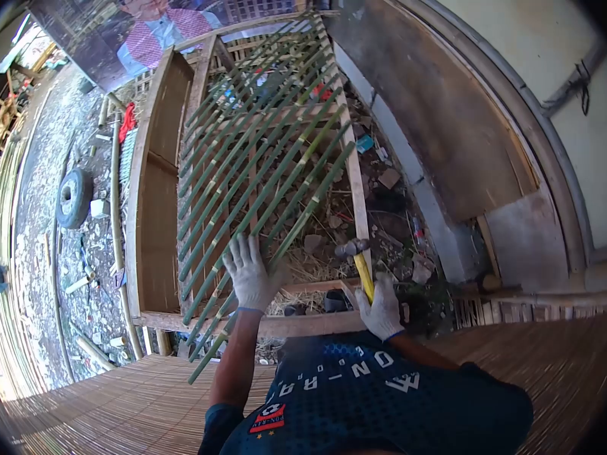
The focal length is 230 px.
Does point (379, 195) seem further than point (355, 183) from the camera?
Yes

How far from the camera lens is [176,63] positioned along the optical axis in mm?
849

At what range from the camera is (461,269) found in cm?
103.4

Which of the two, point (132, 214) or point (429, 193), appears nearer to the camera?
point (132, 214)

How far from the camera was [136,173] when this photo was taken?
64.6 centimetres

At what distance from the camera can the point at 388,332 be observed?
0.452 metres

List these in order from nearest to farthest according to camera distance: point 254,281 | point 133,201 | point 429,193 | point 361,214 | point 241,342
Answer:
point 241,342 < point 254,281 < point 361,214 < point 133,201 < point 429,193

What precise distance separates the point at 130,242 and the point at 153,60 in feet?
5.102

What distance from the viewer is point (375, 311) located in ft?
1.578

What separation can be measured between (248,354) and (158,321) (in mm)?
354

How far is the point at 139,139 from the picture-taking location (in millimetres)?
674

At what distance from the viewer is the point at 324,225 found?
4.503 feet

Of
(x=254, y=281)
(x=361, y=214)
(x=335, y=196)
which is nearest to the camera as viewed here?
(x=254, y=281)

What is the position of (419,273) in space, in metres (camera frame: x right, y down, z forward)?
(0.659, 0.260, 1.197)

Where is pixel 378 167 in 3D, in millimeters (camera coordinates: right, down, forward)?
(487, -385, 1413)

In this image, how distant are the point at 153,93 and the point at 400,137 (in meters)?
1.279

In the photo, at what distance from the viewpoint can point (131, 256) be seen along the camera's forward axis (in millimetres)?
601

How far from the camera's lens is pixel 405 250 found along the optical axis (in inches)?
51.03

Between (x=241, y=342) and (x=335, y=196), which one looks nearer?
(x=241, y=342)

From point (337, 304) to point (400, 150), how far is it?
0.997 meters

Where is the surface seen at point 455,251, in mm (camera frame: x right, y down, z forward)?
(837, 132, 1085)

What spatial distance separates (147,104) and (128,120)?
1437 millimetres

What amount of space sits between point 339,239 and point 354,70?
3.735 ft
